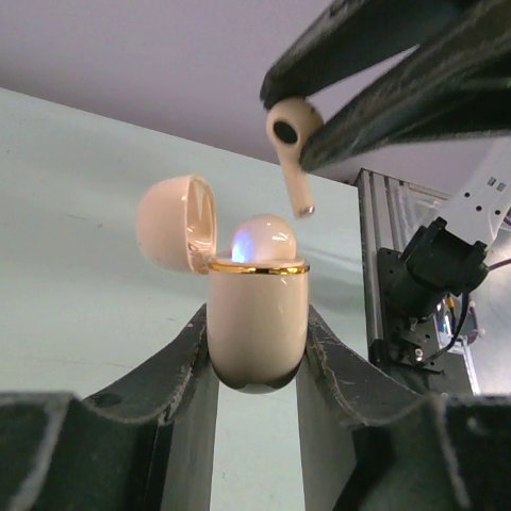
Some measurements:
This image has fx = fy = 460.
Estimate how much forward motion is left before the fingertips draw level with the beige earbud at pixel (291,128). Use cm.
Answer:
Roughly 1.8 cm.
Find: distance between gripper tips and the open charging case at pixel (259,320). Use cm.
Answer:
approx 5.8 cm
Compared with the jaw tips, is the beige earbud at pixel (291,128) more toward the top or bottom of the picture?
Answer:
Top.
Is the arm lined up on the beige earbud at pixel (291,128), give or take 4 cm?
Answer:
Nope
